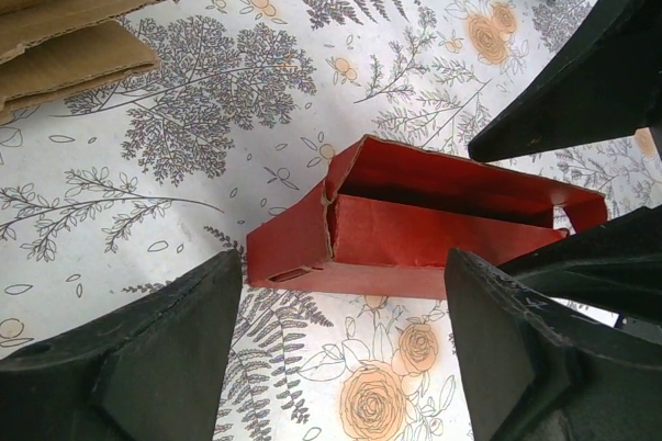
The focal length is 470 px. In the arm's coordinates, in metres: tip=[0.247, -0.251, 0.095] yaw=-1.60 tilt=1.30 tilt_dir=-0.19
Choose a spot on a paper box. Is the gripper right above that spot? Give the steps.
Paper box: pixel (405, 202)
Spot straight below the gripper: (331, 267)
Gap right in the picture ≈ 0.036 m
Gap up in the picture ≈ 0.033 m
Picture right, in the arm's axes = (cos(yaw), sin(yaw)) = (cos(-1.60), sin(-1.60)) = (-0.029, -1.000)
Picture up, in the arm's axes = (-sin(yaw), cos(yaw)) = (1.000, -0.029)
Move = gap right * picture right + gap up * picture up = 0.036 * (-0.029, -1.000) + 0.033 * (1.000, -0.029) = (0.032, -0.037) m
Target = tip + move = (0.247, -0.251) + (0.032, -0.037) = (0.279, -0.288) m
Length of the move = sqrt(0.032^2 + (-0.037)^2) = 0.049 m
Lined up (within 0.02 m)? 0.049 >= 0.02, so no
